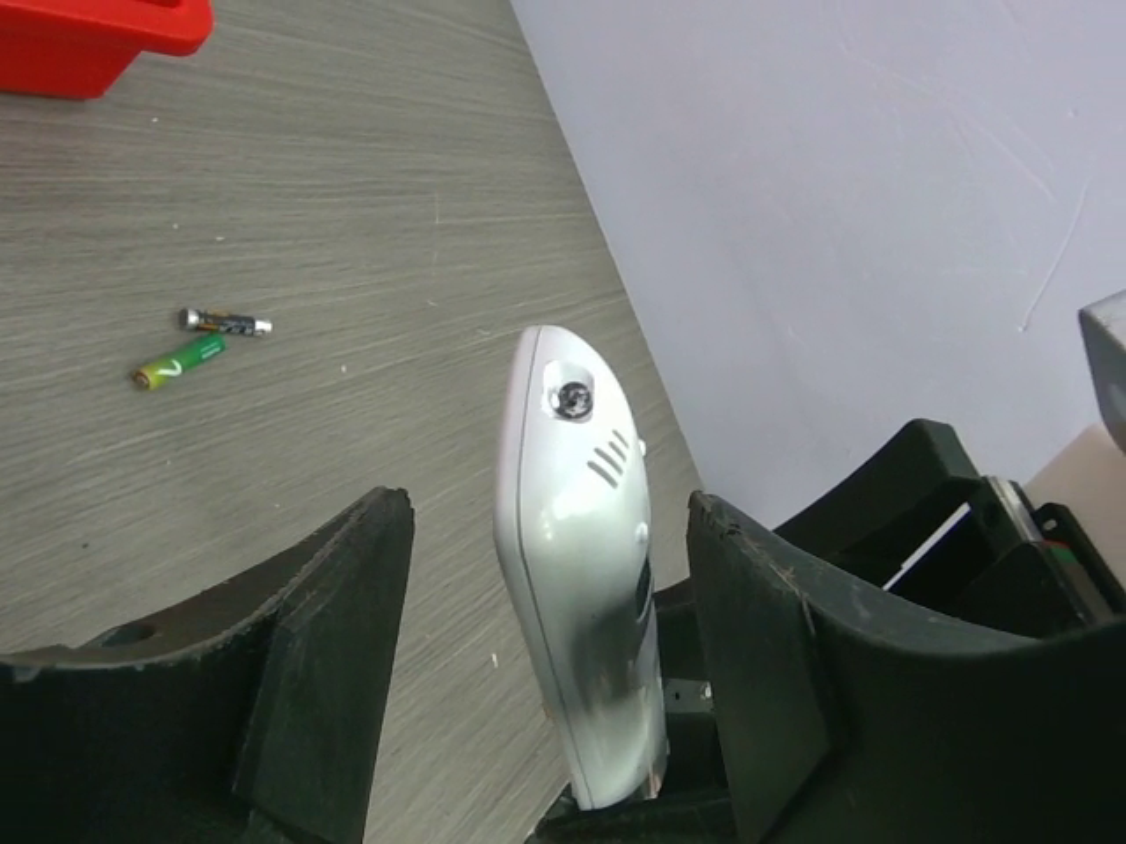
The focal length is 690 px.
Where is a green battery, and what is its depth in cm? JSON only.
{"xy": [201, 350], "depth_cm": 31.5}
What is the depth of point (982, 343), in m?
0.584
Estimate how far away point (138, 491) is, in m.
0.285
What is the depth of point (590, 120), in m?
0.703
